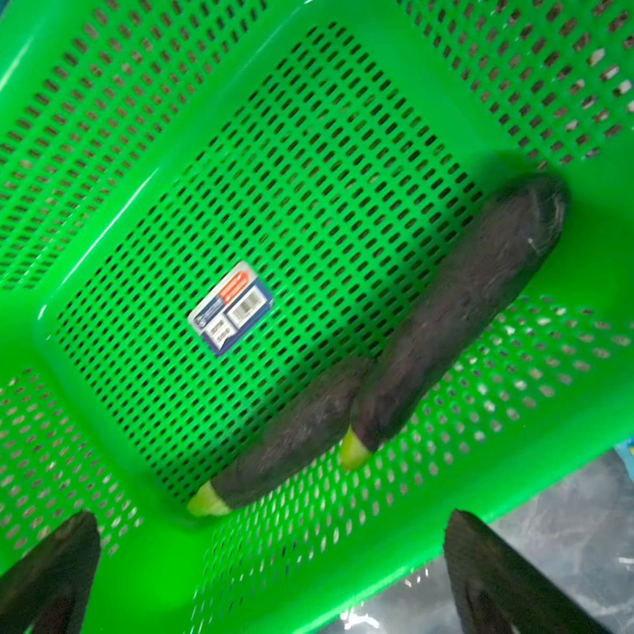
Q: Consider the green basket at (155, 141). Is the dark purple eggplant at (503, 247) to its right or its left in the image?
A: right
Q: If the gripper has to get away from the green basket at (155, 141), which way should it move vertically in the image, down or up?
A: down
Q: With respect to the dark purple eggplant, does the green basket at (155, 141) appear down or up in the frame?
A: up
